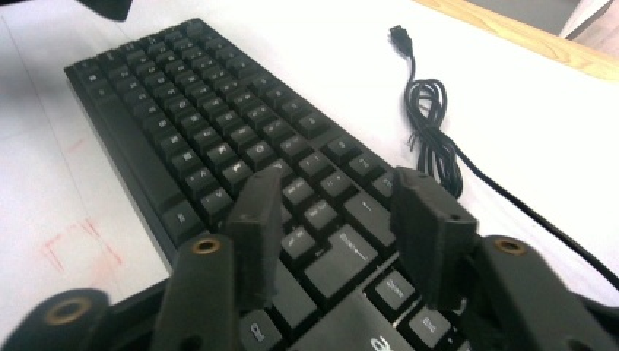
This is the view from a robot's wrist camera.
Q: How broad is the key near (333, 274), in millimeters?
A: ~19 mm
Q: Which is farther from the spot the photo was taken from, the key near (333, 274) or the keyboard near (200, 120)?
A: the keyboard
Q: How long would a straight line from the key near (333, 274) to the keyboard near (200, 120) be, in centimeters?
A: ~13.4 cm
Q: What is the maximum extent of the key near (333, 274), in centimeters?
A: ~3.4 cm
